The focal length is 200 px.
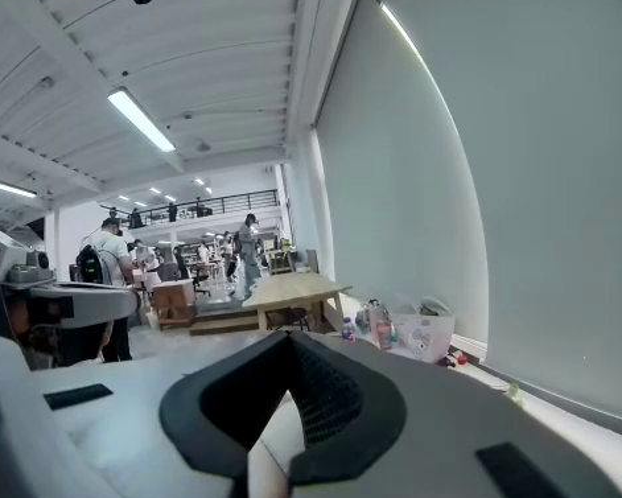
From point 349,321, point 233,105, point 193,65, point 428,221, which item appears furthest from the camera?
point 233,105

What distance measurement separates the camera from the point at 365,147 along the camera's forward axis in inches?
52.23

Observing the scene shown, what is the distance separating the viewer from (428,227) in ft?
3.069

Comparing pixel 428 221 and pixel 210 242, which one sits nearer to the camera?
pixel 428 221

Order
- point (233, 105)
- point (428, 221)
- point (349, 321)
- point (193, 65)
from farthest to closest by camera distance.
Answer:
point (233, 105) → point (193, 65) → point (349, 321) → point (428, 221)

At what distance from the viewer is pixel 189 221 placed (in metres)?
4.021

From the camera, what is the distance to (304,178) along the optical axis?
2502mm

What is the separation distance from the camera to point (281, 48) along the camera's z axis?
4.365 feet

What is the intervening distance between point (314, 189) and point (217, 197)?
2869 millimetres

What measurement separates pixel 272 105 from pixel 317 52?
1.089 metres

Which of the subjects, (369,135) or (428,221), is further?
(369,135)

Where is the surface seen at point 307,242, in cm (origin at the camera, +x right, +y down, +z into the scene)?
(-6.0, -10.3, 310.4)

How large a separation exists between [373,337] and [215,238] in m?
4.010

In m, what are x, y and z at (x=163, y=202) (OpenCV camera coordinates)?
(-3.517, -1.071, 3.941)

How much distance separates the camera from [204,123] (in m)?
2.133

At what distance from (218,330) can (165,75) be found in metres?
3.186

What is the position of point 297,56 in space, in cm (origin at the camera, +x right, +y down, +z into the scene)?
(-7.3, -170.9, 132.9)

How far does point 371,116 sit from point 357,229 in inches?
35.94

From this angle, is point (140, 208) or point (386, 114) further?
point (140, 208)

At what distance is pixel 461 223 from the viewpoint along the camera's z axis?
0.739 metres

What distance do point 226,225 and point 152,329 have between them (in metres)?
2.591

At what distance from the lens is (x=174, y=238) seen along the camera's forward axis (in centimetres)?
400.7

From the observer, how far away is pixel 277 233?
4365 millimetres
